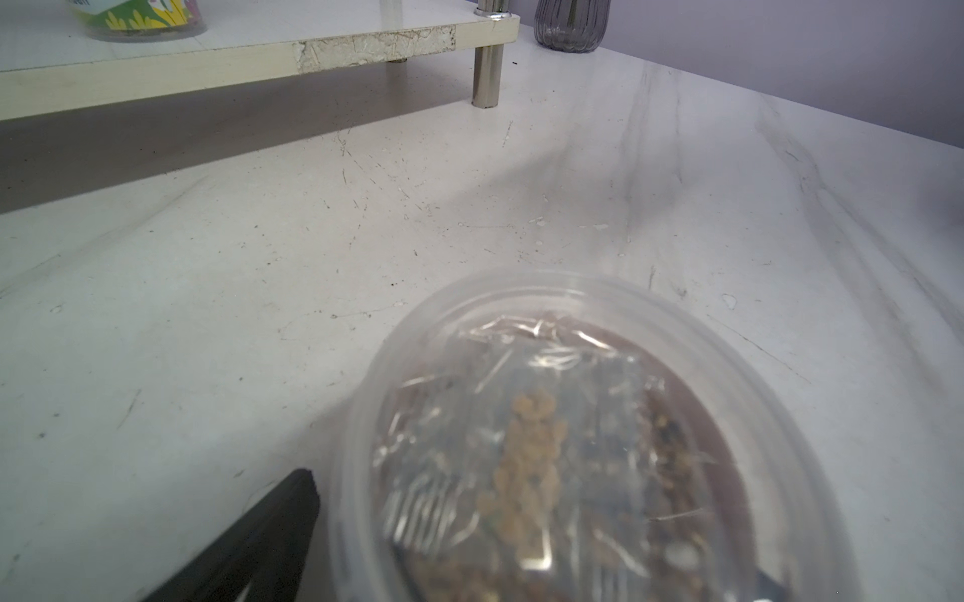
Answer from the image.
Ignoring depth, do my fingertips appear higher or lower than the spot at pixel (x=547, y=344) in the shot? In the shot, the fingertips appear lower than the spot at pixel (x=547, y=344).
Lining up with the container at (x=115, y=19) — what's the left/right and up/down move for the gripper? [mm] For a straight-on approach to the container at (x=115, y=19), shift the end effector 169 mm left and 125 mm up.
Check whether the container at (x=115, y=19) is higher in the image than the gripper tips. Yes.
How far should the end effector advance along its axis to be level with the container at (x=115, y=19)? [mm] In the pointing direction, the distance still to close between the jaws and the container at (x=115, y=19) is 135 mm.
